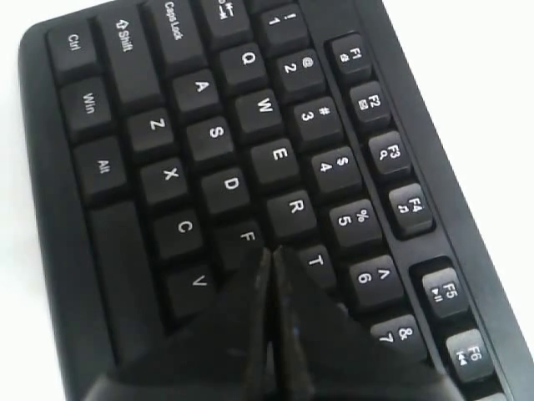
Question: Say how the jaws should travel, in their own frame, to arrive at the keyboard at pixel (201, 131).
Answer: Left by 2.3 centimeters / up by 4.1 centimeters / forward by 3.7 centimeters.

